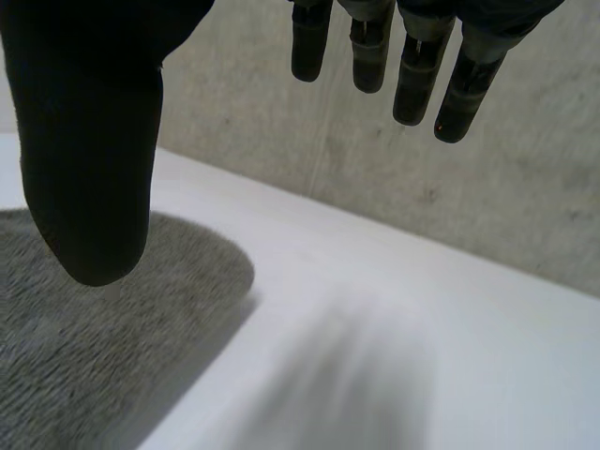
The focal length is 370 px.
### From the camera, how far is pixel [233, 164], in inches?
30.2

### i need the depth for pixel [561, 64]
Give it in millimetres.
500

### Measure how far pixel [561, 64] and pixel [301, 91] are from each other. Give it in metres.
0.392

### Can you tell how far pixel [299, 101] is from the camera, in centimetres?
67.6

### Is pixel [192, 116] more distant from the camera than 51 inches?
no

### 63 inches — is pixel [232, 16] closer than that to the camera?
yes

